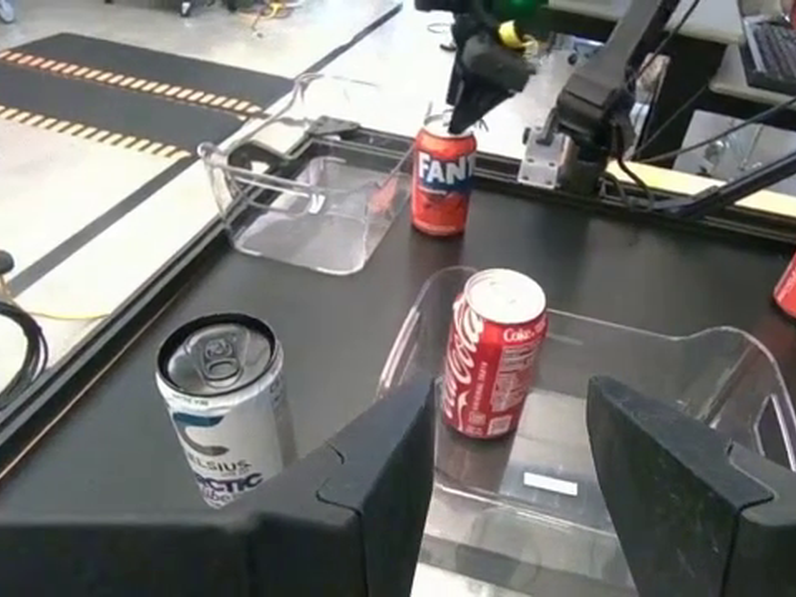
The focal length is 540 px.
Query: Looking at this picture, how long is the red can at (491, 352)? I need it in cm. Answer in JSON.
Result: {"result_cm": 13.2}
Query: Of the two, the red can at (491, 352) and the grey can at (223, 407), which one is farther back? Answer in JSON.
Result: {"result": "red can"}
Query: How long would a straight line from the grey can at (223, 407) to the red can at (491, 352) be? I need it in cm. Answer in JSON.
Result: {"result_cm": 16.6}
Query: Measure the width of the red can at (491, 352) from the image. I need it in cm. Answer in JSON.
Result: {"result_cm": 6.2}
